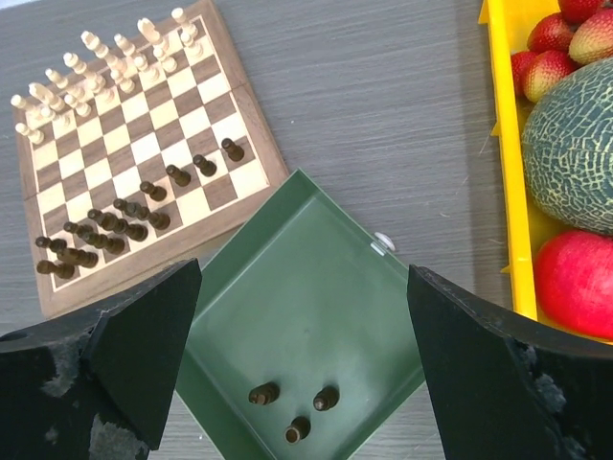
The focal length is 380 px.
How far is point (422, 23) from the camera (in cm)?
39.2
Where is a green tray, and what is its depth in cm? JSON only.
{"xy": [303, 310], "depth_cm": 34.1}
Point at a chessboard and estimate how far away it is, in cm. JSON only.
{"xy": [158, 98], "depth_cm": 41.5}
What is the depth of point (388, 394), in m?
0.31
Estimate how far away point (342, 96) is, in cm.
39.2
